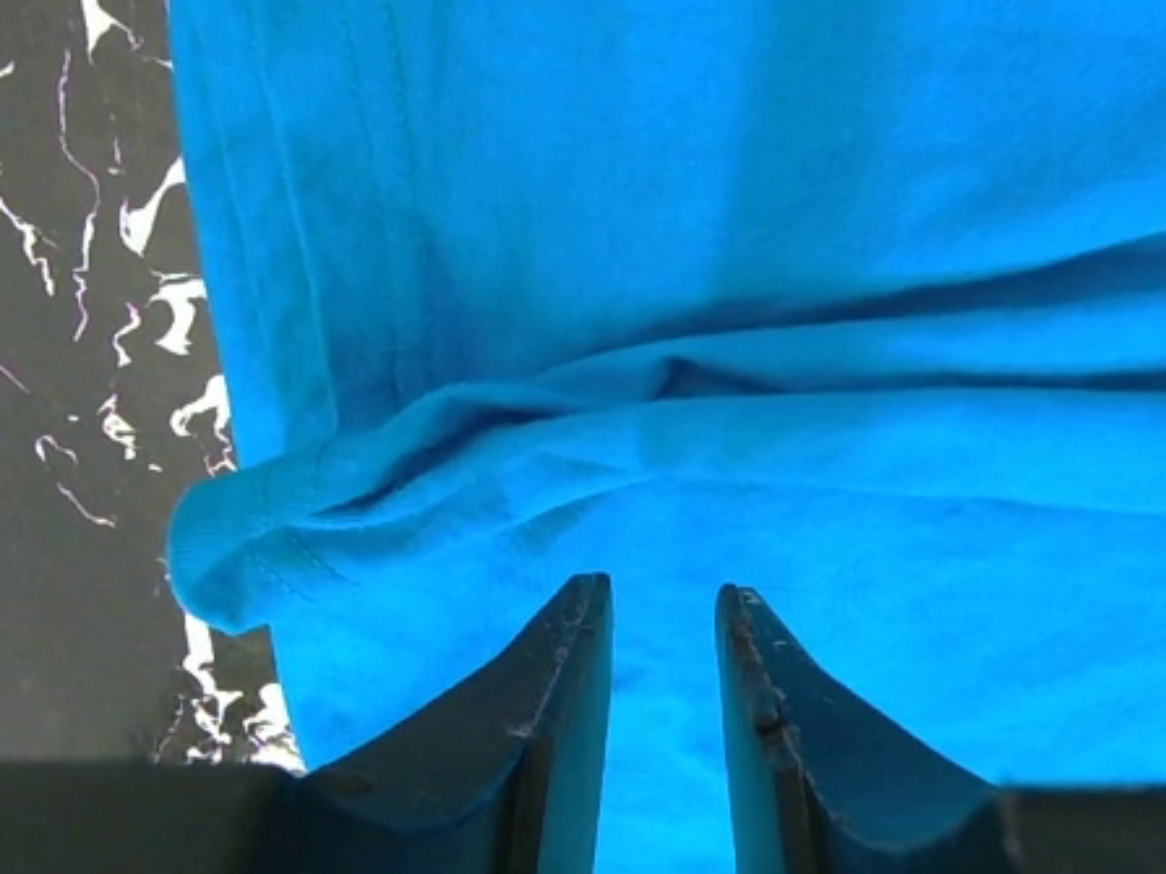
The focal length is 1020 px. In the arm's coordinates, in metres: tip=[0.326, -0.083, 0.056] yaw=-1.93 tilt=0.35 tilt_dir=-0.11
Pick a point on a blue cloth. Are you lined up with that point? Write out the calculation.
Blue cloth: at (961, 249)
Where the gripper would land: (687, 476)
Error right in the image ~ 0.042 m
Error up in the image ~ 0.046 m
Image right, in the arm's axes = (cos(yaw), sin(yaw)) = (cos(-1.93), sin(-1.93)) = (-0.352, -0.936)
Image up, in the arm's axes = (-sin(yaw), cos(yaw)) = (0.936, -0.352)
Move = error right * image right + error up * image up = 0.042 * (-0.352, -0.936) + 0.046 * (0.936, -0.352) = (0.028, -0.056) m
Target = tip + move = (0.326, -0.083) + (0.028, -0.056) = (0.354, -0.139) m
Distance to move = sqrt(0.028**2 + (-0.056)**2) = 0.063 m
Lined up (within 0.02 m)? 0.063 >= 0.02, so no
